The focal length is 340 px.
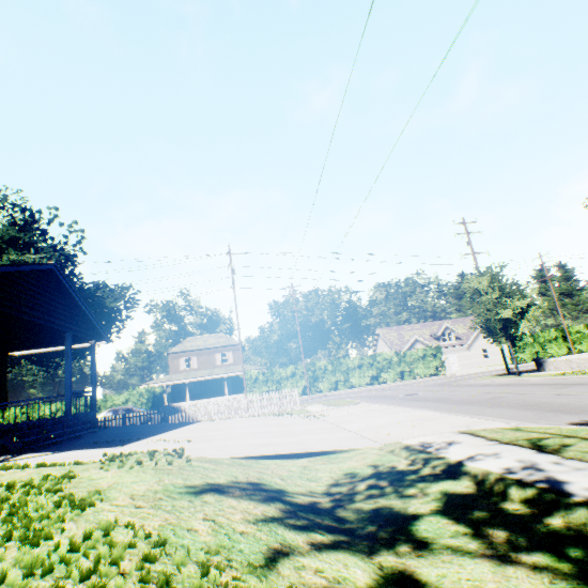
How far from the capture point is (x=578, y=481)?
13.8 feet

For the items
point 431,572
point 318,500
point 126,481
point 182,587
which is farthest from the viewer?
point 318,500

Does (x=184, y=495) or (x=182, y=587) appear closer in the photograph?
(x=182, y=587)

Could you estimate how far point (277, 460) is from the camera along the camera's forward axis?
739cm

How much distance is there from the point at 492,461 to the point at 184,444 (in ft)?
24.4

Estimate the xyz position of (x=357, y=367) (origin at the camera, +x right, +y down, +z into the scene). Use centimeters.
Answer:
(677, 814, 3751)

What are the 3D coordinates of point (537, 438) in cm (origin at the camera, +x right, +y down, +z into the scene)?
(434, 263, 635)

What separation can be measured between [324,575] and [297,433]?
26.3ft

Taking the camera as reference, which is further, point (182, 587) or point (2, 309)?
point (2, 309)

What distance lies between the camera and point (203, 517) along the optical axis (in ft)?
10.7

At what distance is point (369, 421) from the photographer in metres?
11.6

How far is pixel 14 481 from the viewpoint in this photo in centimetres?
449

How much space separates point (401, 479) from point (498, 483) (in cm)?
137

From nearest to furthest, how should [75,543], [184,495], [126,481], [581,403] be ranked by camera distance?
1. [75,543]
2. [184,495]
3. [126,481]
4. [581,403]

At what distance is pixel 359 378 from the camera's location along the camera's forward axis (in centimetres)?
3712

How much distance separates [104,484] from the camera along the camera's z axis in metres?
4.11

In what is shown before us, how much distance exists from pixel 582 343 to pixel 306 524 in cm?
5119

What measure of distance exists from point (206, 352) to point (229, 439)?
39657mm

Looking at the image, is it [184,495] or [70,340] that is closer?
[184,495]

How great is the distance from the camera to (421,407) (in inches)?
530

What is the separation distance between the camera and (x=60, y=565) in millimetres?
2282

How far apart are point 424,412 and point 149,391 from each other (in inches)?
1208

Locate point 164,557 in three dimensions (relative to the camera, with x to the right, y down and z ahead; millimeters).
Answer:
(-998, 2021, 2507)
